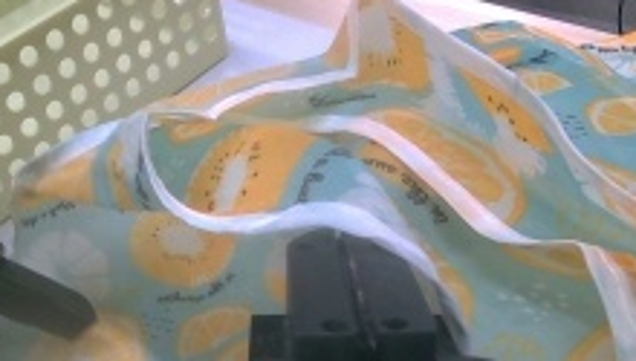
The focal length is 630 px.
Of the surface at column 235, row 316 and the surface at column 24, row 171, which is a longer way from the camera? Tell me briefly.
The surface at column 24, row 171 is further.

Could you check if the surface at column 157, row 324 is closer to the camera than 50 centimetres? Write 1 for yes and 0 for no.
1

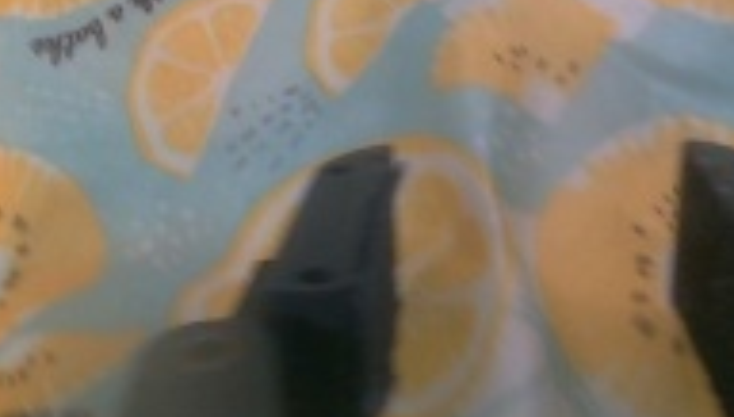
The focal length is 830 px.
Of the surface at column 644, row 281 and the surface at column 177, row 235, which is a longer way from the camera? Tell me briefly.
The surface at column 177, row 235 is further.

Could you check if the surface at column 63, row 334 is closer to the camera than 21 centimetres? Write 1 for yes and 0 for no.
1

